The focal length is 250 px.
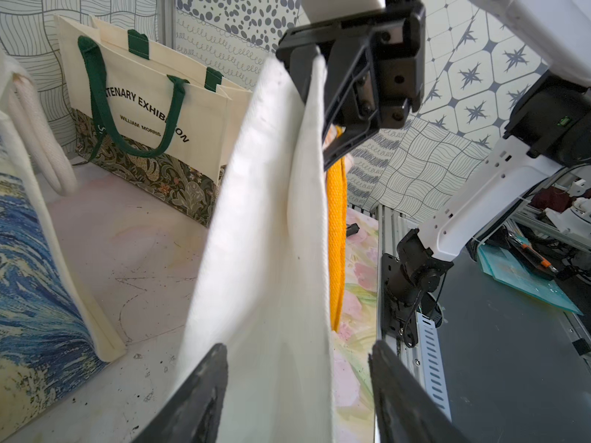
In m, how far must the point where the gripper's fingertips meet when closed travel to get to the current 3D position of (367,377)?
0.379

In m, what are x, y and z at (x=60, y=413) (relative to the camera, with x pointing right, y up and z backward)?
(-0.256, -0.196, -0.279)

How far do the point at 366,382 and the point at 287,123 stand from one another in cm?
41.1

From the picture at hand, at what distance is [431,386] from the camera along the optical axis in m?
0.424

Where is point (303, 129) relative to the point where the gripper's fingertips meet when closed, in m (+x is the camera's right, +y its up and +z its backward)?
(0.002, 0.091, -0.026)

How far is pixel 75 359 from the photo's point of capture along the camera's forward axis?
29.7 cm

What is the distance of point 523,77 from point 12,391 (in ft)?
3.038

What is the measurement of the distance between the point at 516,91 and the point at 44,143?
0.795 m

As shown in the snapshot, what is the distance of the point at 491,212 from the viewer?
0.360 m

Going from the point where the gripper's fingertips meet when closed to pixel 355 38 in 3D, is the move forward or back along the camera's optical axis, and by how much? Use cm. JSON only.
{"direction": "forward", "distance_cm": 4.6}

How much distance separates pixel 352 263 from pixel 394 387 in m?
0.509

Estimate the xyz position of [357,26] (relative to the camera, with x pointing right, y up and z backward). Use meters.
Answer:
(0.039, 0.118, -0.156)

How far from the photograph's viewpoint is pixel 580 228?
99.1cm

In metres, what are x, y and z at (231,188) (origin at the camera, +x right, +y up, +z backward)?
(-0.030, 0.015, -0.115)

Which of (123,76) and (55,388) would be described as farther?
(123,76)

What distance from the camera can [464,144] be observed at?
61.6cm

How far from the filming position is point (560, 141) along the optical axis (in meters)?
0.285

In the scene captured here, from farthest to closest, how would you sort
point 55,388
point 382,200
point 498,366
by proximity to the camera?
point 382,200 → point 498,366 → point 55,388

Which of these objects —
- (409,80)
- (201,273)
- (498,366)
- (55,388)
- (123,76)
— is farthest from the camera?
(498,366)

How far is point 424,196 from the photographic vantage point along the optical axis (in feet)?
2.376

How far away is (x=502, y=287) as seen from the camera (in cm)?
66.4

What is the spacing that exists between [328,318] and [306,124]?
83 mm

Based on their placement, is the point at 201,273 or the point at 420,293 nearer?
the point at 201,273

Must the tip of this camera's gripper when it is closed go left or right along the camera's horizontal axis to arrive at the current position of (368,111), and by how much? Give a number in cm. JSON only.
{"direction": "right", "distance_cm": 4.9}

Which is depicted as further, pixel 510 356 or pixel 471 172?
pixel 471 172

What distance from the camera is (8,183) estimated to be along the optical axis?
6.29 inches

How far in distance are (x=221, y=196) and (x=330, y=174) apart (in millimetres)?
80
